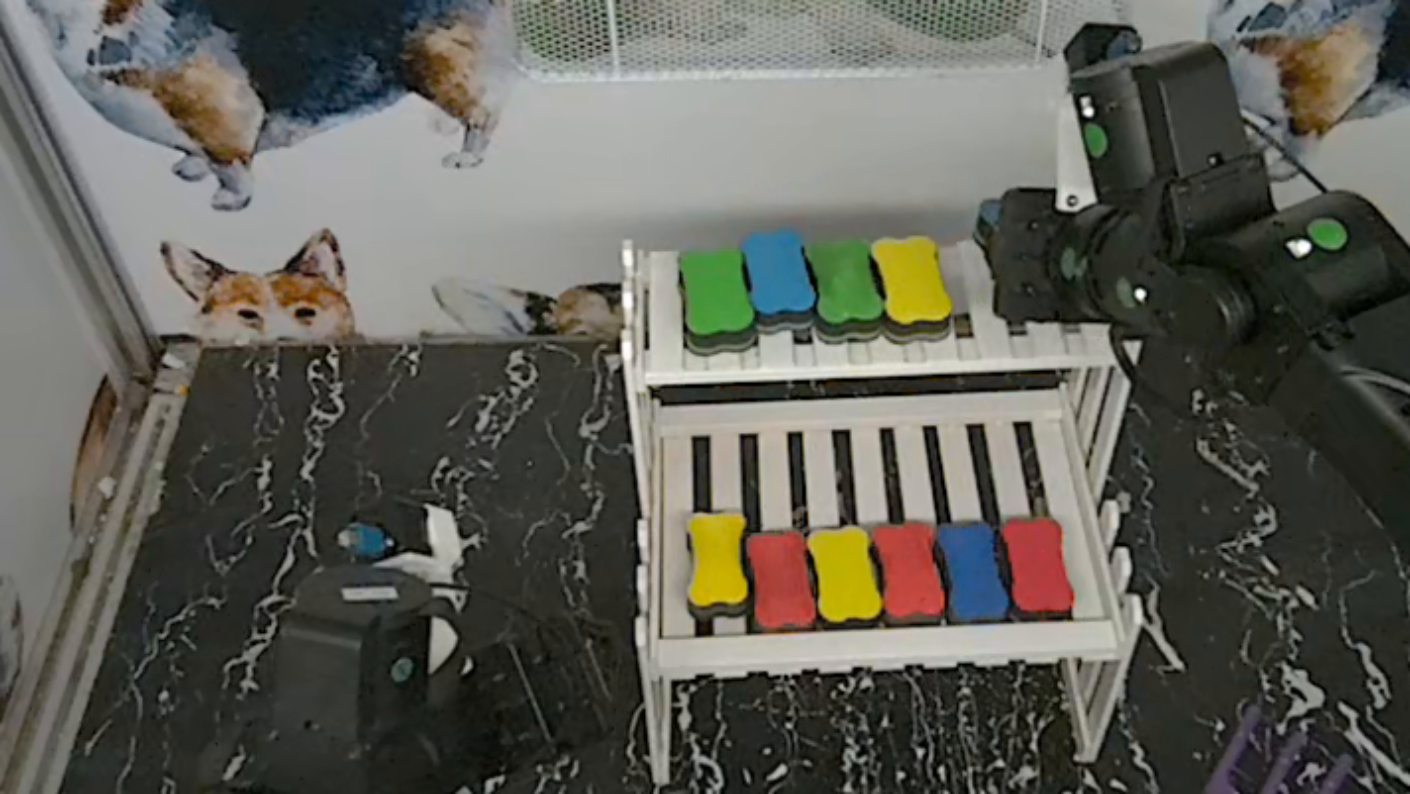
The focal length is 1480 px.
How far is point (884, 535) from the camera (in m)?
0.92
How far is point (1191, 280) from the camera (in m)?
0.61
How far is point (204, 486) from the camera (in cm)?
115.2
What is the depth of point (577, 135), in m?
1.14
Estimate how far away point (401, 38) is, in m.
1.06
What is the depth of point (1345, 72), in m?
1.11
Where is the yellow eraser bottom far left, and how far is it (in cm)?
(715, 539), 93.1 cm
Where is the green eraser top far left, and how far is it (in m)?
(713, 299), 0.869 m
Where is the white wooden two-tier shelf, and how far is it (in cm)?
(830, 478), 97.9 cm
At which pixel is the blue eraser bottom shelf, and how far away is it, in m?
(975, 589), 0.896 m
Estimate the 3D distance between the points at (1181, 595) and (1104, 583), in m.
0.20
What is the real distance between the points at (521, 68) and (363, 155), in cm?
25.3
